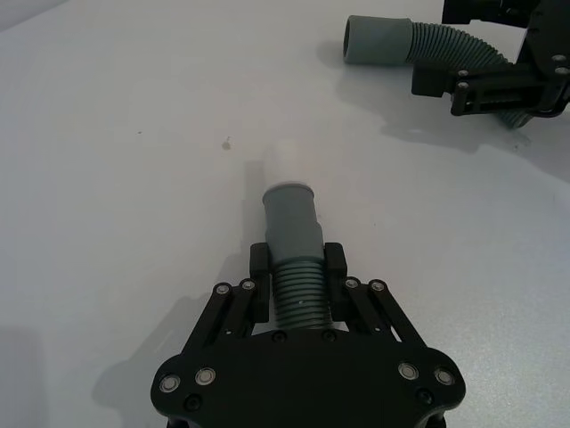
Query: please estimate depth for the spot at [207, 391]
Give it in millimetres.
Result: Roughly 90 millimetres.
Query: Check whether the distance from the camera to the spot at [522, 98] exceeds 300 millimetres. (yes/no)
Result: No
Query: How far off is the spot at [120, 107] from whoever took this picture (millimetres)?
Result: Estimated at 210 millimetres.
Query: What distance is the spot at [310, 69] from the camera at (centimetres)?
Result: Roughly 23.8 centimetres.
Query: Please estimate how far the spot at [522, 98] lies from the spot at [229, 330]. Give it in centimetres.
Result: Best guess: 17.6 centimetres.
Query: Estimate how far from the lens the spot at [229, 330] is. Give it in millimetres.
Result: About 122 millimetres from the camera.
